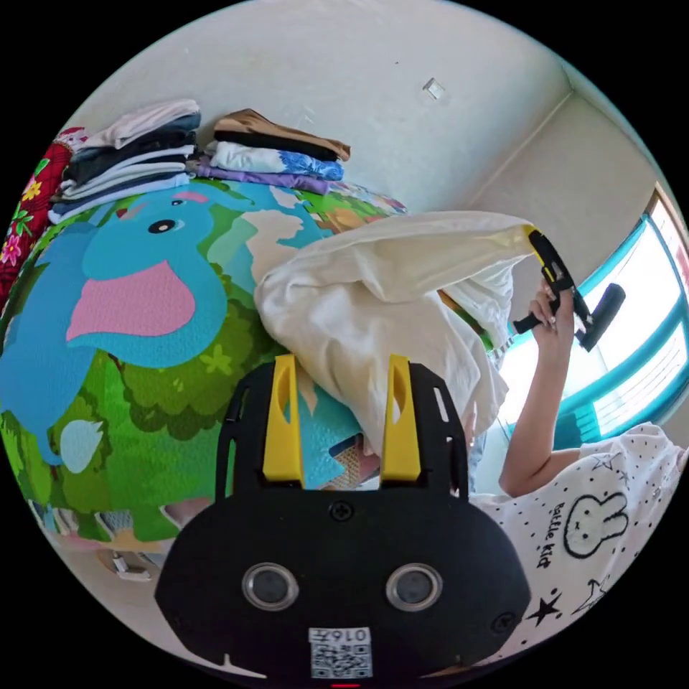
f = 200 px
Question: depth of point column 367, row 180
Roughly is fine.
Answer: 98 cm.

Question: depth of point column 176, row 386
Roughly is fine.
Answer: 16 cm.

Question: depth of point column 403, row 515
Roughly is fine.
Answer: 4 cm.

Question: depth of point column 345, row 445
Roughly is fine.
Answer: 22 cm.

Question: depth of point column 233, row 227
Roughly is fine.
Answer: 31 cm.

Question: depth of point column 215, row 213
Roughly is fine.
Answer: 31 cm.

